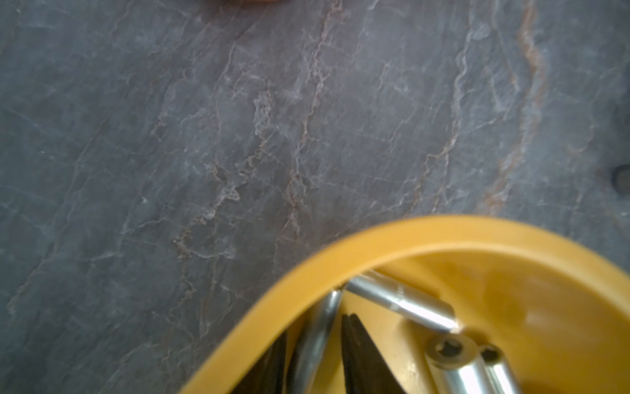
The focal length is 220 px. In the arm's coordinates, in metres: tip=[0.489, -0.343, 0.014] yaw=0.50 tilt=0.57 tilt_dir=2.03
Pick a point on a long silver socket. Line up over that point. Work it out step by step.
Long silver socket: pixel (318, 324)
Where the gripper would land: (313, 323)
Offset right in the picture ≈ 0.003 m
Offset up in the picture ≈ 0.001 m
Picture right, in the arm's axes = (cos(yaw), sin(yaw)) = (cos(0.50), sin(0.50)) = (0.878, 0.479)
Picture up, in the arm's axes = (-sin(yaw), cos(yaw)) = (-0.479, 0.878)
Move = offset right × picture right + offset up × picture up = 0.003 × (0.878, 0.479) + 0.001 × (-0.479, 0.878) = (0.002, 0.002) m
New position = tip + move = (0.489, -0.343) + (0.002, 0.002) = (0.491, -0.341) m
Distance to move = √(0.002² + 0.002²) = 0.003 m
Already lined up (within 0.02 m)? 0.003 < 0.02, so yes
